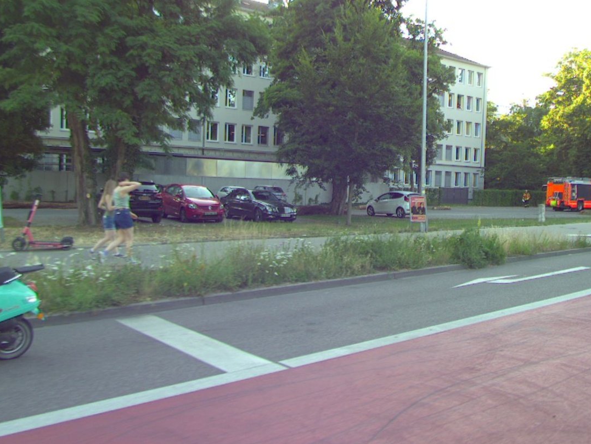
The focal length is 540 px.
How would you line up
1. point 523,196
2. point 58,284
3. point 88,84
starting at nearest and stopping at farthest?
point 58,284 < point 88,84 < point 523,196

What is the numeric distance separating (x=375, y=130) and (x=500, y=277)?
11.9 m

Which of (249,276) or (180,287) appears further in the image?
(249,276)

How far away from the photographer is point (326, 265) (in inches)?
401

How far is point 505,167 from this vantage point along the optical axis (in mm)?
65555

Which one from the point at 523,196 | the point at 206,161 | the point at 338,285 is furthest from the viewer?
the point at 523,196

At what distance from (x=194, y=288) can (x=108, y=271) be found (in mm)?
1379

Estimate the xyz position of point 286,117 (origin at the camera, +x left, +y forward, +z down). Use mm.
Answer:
(436, 26733, -4971)

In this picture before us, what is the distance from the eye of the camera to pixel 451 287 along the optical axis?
30.4ft

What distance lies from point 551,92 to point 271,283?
255ft

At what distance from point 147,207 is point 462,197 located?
4254 centimetres

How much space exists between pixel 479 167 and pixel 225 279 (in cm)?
6313

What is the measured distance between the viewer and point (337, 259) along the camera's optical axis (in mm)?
10431

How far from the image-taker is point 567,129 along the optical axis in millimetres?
72513

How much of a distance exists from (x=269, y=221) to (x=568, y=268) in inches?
486

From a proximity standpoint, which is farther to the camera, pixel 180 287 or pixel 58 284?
pixel 180 287

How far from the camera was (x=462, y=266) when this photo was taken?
39.4 feet

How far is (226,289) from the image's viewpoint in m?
8.48

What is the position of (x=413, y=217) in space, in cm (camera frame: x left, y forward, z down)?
(-415, 1907, -17)

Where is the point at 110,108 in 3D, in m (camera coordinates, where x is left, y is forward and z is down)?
(5.14, 15.14, -3.03)

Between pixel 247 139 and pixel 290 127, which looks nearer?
pixel 290 127

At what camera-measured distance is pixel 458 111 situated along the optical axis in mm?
68404

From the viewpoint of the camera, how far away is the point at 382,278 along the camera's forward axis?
10.4 metres
